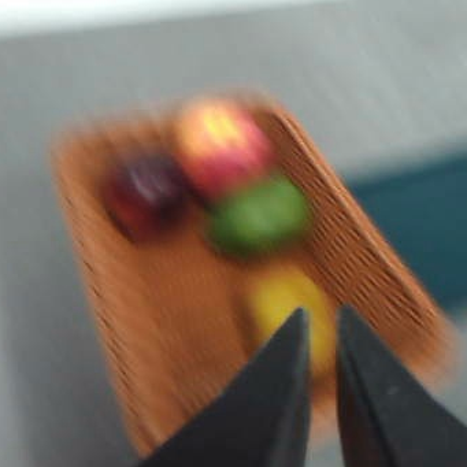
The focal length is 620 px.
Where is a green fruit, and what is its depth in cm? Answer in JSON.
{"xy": [266, 215], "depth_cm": 45.7}
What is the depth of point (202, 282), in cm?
46.5
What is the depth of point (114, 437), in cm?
38.0
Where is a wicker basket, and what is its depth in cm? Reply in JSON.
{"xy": [174, 329], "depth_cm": 43.3}
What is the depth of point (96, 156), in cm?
49.8
